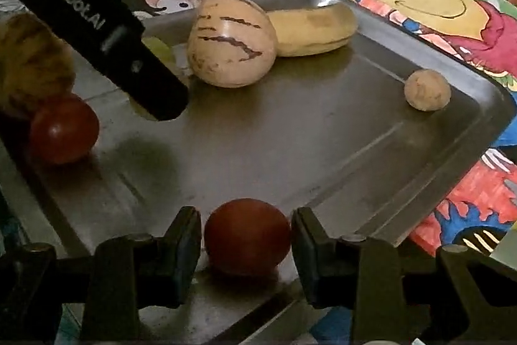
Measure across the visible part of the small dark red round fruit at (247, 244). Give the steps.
True size ≈ 2.5 cm
Opposite edges: (247, 198), (247, 276)
Size in pixels = 276 - 198 = 78 px
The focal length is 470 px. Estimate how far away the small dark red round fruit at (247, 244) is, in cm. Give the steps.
Depth = focal length × true size / size in pixels = 470 × 2.5 / 78 = 15.1 cm
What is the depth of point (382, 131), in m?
0.254
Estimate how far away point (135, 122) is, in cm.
22.9
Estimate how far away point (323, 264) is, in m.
0.101
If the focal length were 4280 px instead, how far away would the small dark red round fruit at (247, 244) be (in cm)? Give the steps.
Depth = focal length × true size / size in pixels = 4280 × 2.5 / 78 = 137.2 cm
